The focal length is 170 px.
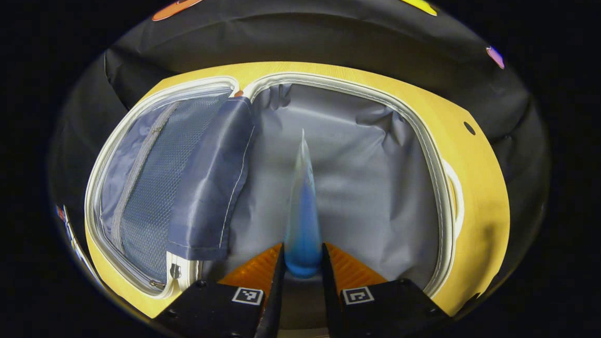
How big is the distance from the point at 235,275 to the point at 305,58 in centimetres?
46.5

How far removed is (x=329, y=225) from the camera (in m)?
0.156

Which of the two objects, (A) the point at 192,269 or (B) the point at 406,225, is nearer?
(A) the point at 192,269

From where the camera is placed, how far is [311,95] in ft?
0.664

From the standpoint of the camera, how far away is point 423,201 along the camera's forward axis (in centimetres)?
13.2

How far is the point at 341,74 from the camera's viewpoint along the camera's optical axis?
32.0cm

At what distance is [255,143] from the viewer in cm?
17.9

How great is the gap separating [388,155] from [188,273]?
244mm

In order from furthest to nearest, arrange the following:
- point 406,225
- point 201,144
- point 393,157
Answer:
point 393,157 > point 406,225 > point 201,144

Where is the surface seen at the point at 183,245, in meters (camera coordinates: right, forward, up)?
(-0.075, 0.076, -0.053)

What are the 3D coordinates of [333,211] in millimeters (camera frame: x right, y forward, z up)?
(34, 163, -49)

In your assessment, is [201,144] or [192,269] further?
[201,144]

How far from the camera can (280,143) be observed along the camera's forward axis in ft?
0.645

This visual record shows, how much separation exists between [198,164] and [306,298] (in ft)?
0.496

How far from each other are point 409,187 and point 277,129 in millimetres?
176

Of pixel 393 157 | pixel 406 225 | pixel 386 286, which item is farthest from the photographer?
pixel 393 157

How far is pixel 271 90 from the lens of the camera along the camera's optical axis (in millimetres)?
190

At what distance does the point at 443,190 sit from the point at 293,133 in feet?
0.602

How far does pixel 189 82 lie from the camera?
0.568 feet

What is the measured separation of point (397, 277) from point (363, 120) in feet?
0.751

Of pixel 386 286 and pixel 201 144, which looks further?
pixel 201 144

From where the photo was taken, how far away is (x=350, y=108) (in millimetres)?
208

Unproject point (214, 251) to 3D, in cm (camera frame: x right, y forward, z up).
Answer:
(-6.4, 9.8, -6.7)
